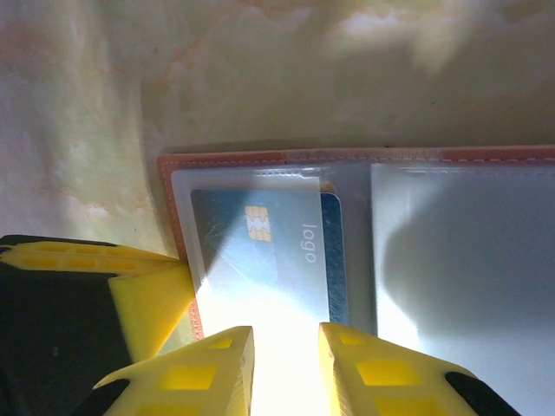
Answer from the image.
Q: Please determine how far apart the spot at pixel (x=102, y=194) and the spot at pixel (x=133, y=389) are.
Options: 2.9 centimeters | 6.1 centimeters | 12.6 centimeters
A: 12.6 centimeters
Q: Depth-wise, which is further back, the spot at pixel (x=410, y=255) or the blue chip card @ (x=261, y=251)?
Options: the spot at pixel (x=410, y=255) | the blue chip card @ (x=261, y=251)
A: the blue chip card @ (x=261, y=251)
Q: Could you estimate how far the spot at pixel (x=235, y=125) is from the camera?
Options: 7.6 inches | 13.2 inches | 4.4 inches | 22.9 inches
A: 4.4 inches
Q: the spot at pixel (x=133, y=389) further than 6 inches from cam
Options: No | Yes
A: No
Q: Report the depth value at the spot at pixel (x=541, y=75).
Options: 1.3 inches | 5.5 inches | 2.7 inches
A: 2.7 inches
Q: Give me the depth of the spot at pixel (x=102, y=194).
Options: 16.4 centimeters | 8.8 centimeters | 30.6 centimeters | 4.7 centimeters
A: 16.4 centimeters
